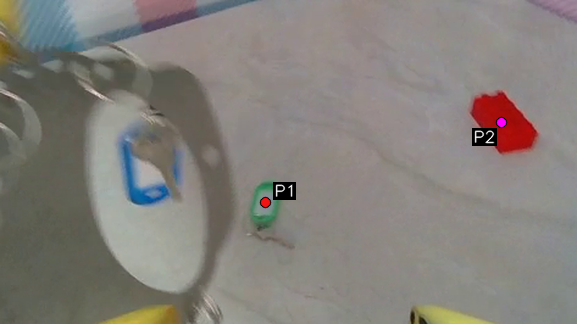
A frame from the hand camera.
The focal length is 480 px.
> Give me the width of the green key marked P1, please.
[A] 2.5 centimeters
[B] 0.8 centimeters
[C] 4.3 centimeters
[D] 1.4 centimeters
[A]
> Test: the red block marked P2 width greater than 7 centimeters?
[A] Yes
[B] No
[B]
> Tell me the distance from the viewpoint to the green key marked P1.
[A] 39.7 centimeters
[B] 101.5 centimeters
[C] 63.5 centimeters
[A]
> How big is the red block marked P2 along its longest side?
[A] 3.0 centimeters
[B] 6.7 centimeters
[B]
